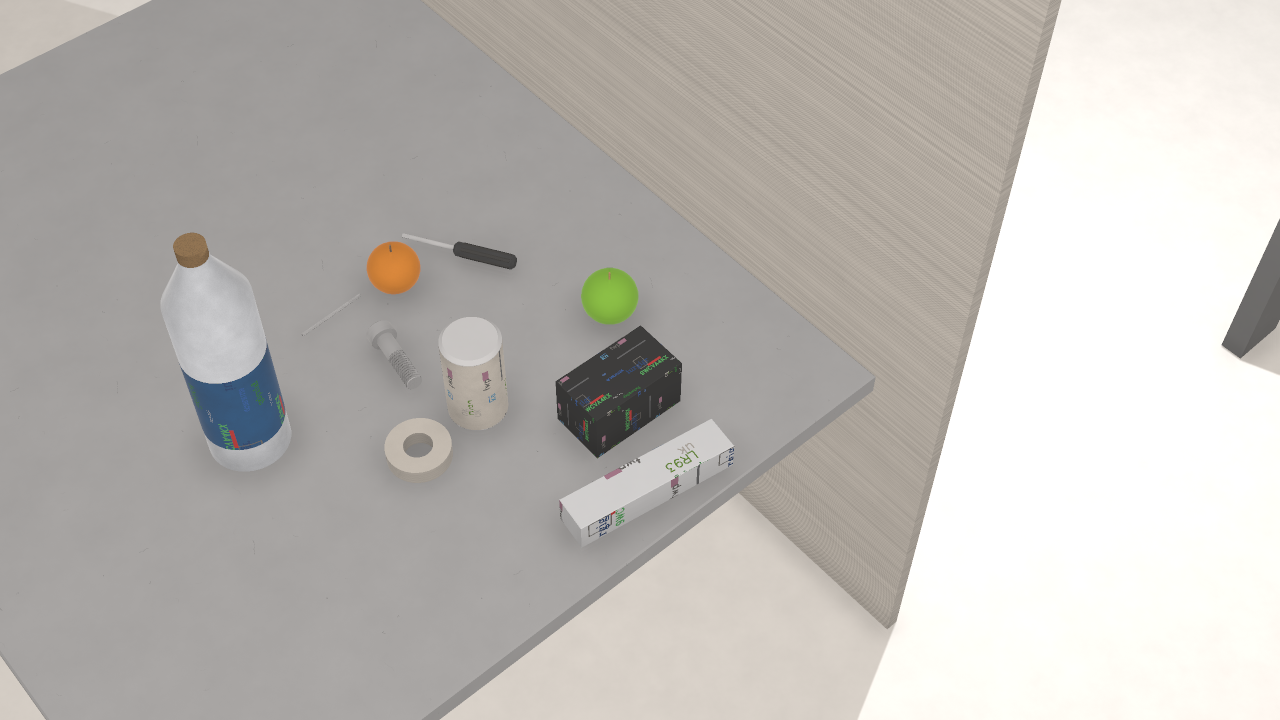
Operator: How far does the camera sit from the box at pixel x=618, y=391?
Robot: Approx. 172 centimeters.
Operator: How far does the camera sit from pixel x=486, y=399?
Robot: Approx. 173 centimeters.
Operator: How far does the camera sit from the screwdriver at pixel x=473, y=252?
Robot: Approx. 191 centimeters.
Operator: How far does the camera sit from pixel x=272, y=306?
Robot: Approx. 188 centimeters.
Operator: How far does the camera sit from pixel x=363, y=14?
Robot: Approx. 219 centimeters.
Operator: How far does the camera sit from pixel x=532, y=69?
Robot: Approx. 238 centimeters.
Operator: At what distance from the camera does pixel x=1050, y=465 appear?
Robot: Approx. 265 centimeters.
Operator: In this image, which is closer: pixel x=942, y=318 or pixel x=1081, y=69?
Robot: Pixel x=942, y=318.
